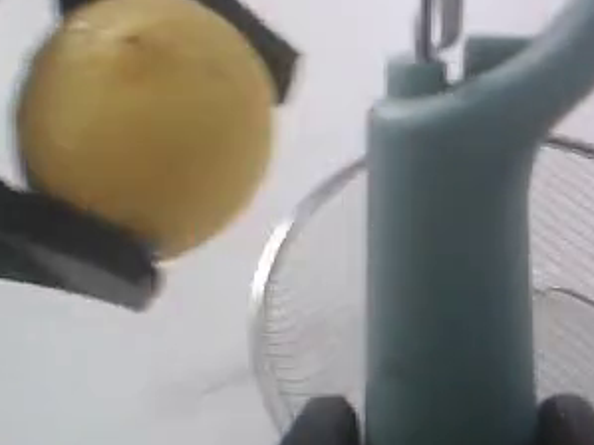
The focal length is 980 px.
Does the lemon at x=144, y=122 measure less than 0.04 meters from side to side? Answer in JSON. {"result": false}
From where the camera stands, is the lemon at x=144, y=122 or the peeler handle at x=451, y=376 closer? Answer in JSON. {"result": "peeler handle"}
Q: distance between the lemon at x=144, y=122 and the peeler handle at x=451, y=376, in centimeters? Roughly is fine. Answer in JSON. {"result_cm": 13}
